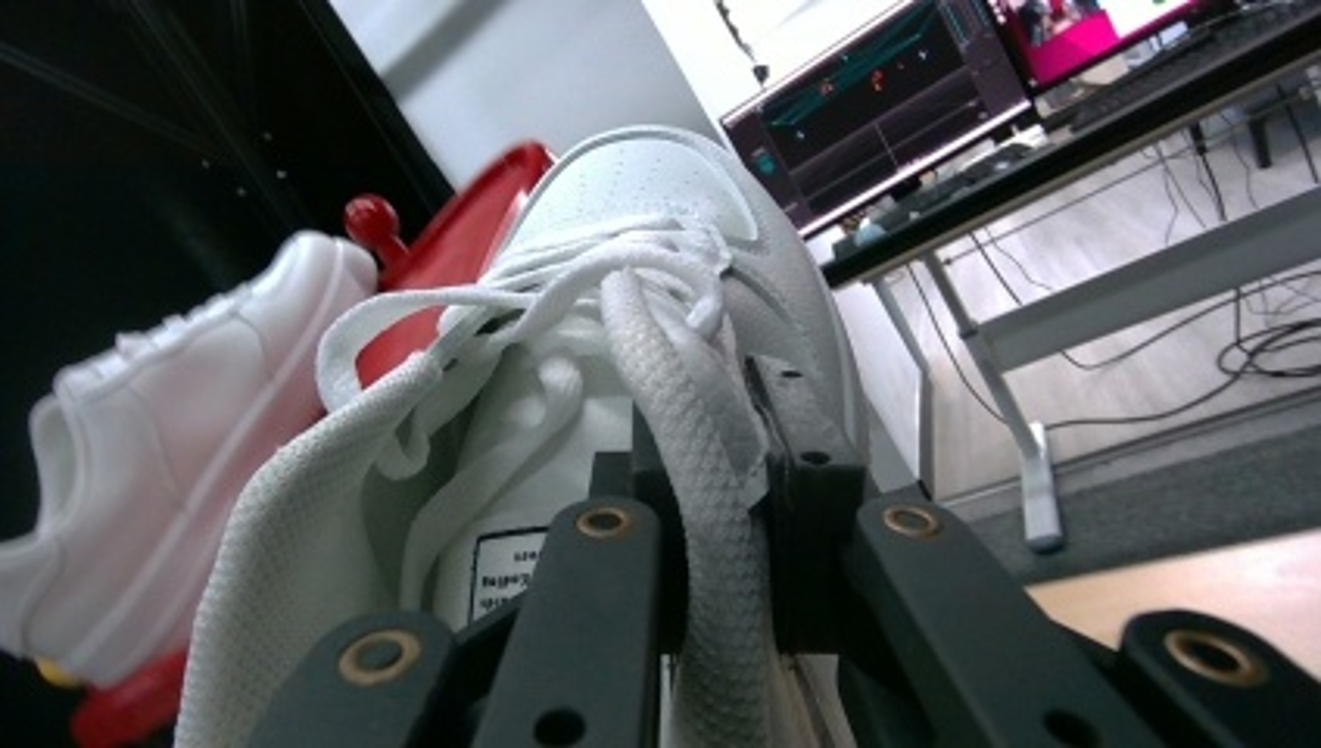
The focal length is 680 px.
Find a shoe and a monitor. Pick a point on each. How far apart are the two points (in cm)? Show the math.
Shoe: at (166, 416), depth ≈ 32.6 cm
Monitor: at (911, 88), depth ≈ 152.9 cm
Gap across the image ≈ 105.6 cm
Depth gap = 152.9 − 32.6 = 120.3 cm
Straight-line distance = √(gap across the image² + depth gap²) = √(105.6² + 120.3²) = 160.1 cm
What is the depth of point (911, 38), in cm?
149.6
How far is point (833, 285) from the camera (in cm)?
110.6
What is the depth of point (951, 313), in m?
1.646
